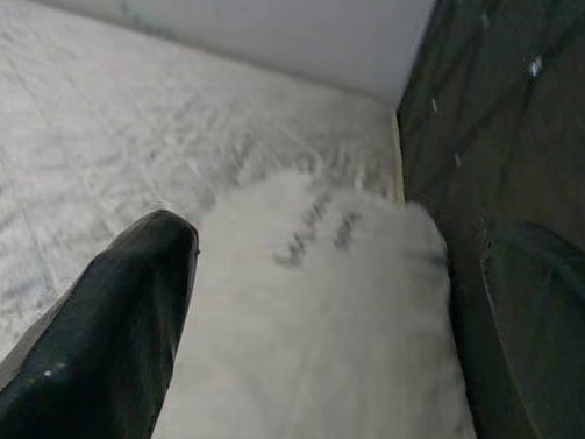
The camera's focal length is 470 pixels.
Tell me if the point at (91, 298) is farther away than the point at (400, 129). No.
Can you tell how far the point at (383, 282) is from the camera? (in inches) 18.2 inches.
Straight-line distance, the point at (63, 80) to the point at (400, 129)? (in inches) 30.8 inches.
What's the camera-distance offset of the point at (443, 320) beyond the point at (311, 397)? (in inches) 4.9 inches.
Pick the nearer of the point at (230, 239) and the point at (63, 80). The point at (230, 239).
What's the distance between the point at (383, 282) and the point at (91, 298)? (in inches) 16.4 inches.
